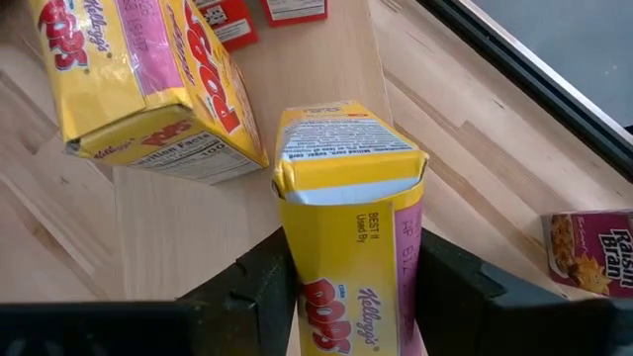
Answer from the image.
[request] am i right that the spot at x=192, y=122 is further from camera than the Raisin Bran box at x=592, y=246
Yes or no?
[reply] No
[request] Does the camera see the spot at x=118, y=55 from a shorter distance than the spot at x=88, y=165? Yes or no?
[reply] Yes
[request] For my depth test, please say which of the spot at x=509, y=300 and the spot at x=98, y=100 is the farther object.
[reply] The spot at x=98, y=100 is farther.
[request] Estimate how far the Raisin Bran box at x=592, y=246 lies from the spot at x=98, y=100 in the physical scene. In millimetres, please.
[reply] About 378 millimeters apart.
[request] Which object, the spot at x=377, y=75 or the spot at x=96, y=89, has more distance to the camera?
[reply] The spot at x=377, y=75 lies farther out.
[request] So how far is the spot at x=509, y=300 from the spot at x=192, y=122? In millimetres, please.
[reply] approx 103 millimeters
